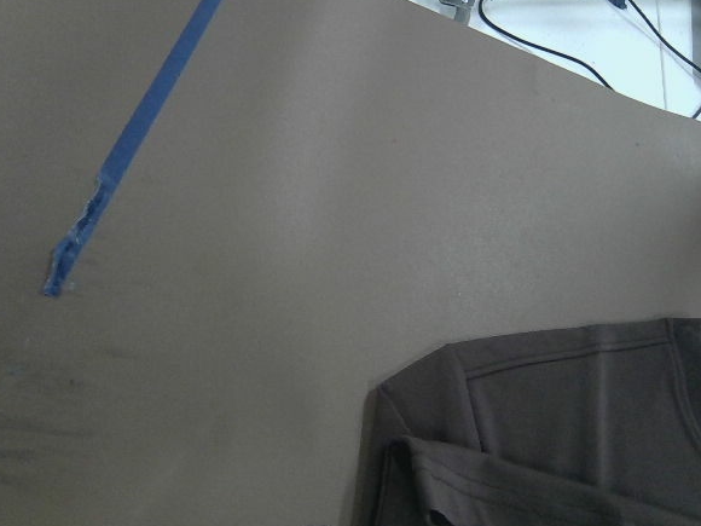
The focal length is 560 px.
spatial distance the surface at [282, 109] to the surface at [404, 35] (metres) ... 0.105
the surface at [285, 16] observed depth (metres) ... 0.325
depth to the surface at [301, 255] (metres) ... 0.262
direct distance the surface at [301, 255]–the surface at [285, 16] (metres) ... 0.154
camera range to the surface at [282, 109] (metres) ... 0.295
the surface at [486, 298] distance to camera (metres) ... 0.282
